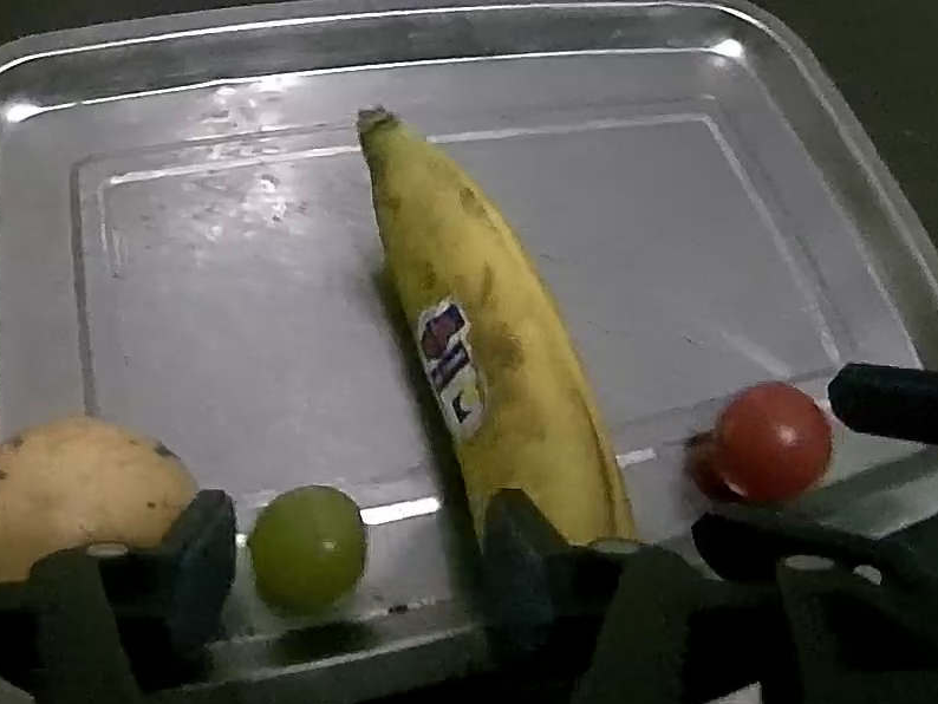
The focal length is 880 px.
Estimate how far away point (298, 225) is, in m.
0.247
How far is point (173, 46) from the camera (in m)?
0.264
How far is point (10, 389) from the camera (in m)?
0.212
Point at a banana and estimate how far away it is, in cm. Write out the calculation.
Location: (492, 340)
Edges: (417, 352), (554, 305)
Apparent size = sqrt((554 - 417)^2 + (352 - 305)^2) = 145 px
Physical size: about 3.4 cm
Distance = focal length * physical size / apparent size = 880 * 3.4 / 145 = 20.6 cm
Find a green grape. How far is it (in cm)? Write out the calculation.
Location: (307, 539)
Edges: (253, 563), (365, 536)
Apparent size = sqrt((365 - 253)^2 + (563 - 536)^2) = 115 px
Physical size: about 2.5 cm
Distance = focal length * physical size / apparent size = 880 * 2.5 / 115 = 19.1 cm
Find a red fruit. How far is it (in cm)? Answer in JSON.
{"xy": [767, 448], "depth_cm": 19.0}
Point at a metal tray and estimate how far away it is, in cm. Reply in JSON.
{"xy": [144, 234], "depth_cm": 24.1}
